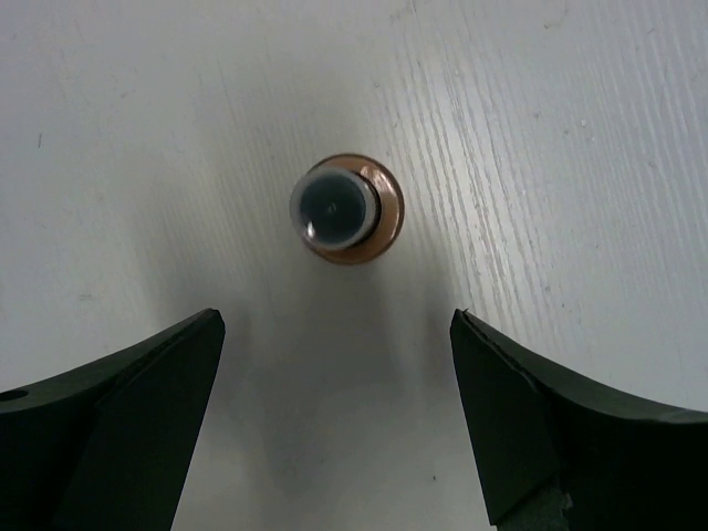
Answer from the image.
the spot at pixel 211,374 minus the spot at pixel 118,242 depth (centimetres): -6
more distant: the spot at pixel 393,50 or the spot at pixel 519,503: spot at pixel 393,50
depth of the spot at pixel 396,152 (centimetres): 18
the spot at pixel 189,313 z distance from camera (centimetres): 20
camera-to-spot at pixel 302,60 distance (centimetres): 18
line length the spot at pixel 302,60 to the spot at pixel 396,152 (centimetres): 6
